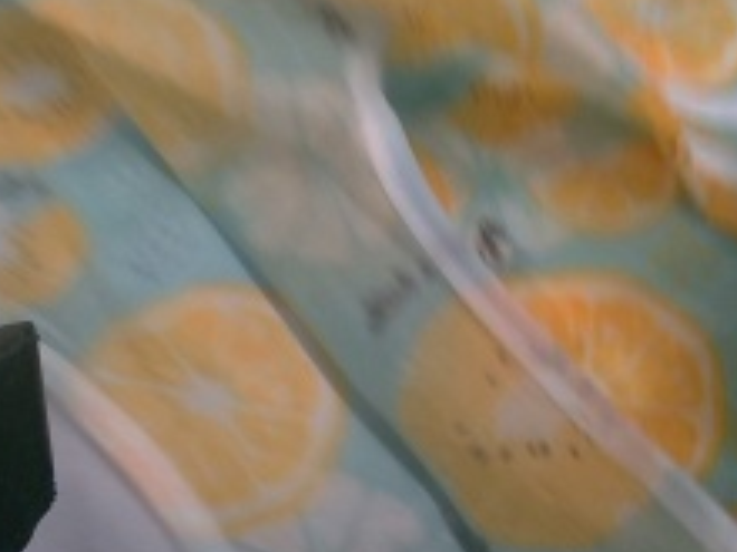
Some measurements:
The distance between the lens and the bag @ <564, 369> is 15 cm.
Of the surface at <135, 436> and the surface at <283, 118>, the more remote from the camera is the surface at <283, 118>.
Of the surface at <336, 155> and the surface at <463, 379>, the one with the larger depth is the surface at <336, 155>.
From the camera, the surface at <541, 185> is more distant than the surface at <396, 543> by 3 cm.
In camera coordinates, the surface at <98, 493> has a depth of 14 cm.
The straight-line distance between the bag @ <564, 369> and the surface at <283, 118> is 9 cm.
